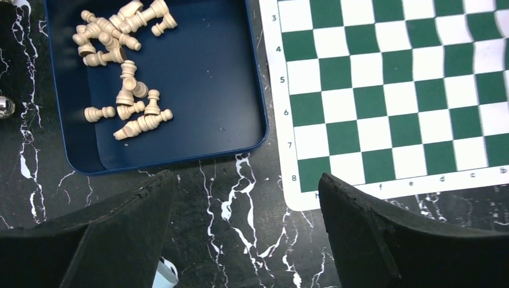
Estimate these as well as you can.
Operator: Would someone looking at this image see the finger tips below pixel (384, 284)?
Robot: No.
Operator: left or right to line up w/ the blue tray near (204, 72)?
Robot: Left!
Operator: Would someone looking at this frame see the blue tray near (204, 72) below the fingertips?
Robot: No.
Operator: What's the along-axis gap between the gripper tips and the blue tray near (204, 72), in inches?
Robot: Estimated 6.6 inches.
